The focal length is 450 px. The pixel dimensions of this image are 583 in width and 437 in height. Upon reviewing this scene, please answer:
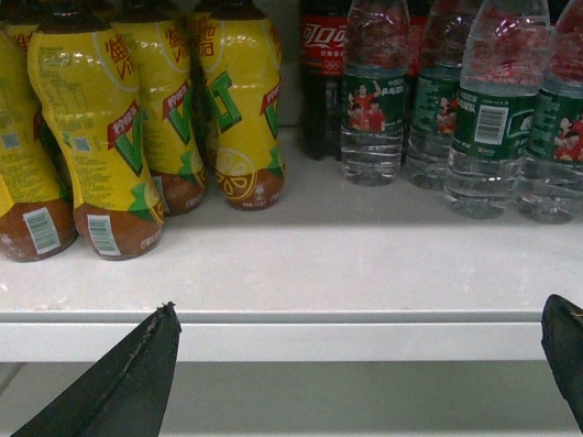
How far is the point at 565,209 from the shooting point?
15.12 inches

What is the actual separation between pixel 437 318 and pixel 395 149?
205mm

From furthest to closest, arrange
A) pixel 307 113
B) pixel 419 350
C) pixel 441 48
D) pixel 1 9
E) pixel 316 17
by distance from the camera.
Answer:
1. pixel 307 113
2. pixel 316 17
3. pixel 441 48
4. pixel 1 9
5. pixel 419 350

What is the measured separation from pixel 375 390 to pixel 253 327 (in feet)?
0.992

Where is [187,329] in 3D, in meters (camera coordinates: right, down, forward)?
(-0.071, 0.076, 0.306)

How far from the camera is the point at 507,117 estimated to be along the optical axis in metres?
0.352

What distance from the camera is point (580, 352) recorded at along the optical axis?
83mm

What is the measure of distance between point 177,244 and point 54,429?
0.322 meters

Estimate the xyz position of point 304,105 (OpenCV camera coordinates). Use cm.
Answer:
(1.5, -13.1, 51.2)

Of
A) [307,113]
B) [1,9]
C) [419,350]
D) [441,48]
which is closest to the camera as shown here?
[419,350]

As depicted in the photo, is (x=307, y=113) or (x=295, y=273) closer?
(x=295, y=273)

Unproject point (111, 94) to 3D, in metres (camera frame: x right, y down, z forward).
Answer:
(-0.120, -0.083, 0.302)

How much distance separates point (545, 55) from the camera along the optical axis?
1.111 ft

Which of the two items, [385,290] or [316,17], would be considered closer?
[385,290]

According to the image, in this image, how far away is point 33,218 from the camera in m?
0.348

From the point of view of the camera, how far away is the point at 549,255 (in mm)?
353

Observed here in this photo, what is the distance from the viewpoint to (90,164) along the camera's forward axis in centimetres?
32.0

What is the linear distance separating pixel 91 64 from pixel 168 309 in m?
0.238

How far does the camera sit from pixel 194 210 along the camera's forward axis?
0.432m

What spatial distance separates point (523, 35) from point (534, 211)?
15.7cm

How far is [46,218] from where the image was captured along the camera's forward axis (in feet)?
1.160

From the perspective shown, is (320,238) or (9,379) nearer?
(320,238)

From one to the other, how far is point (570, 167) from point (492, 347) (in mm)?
177
